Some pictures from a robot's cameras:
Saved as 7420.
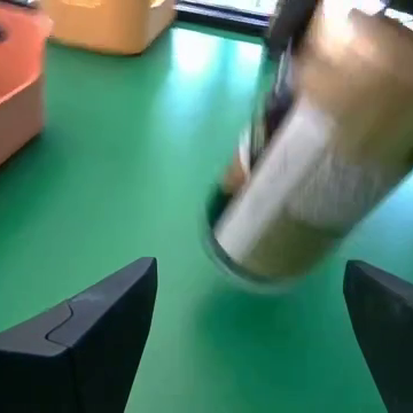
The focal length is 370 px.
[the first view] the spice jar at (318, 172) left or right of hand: Right
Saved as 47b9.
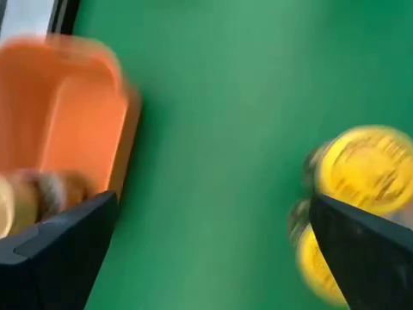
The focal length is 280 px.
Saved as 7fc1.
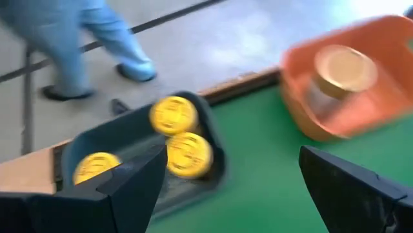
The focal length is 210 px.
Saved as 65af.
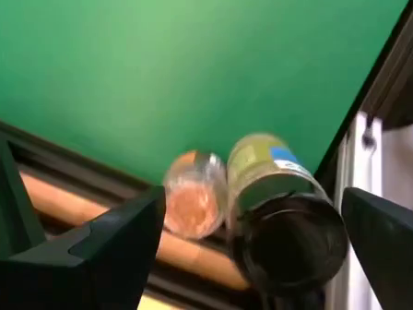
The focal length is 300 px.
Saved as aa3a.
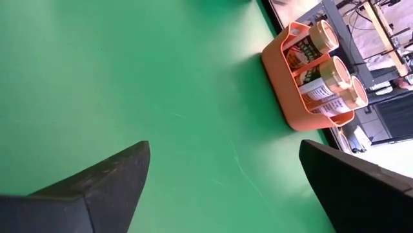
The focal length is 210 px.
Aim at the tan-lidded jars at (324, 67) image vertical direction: Up
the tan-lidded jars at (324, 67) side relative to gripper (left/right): Right
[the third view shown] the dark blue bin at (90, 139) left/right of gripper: Left
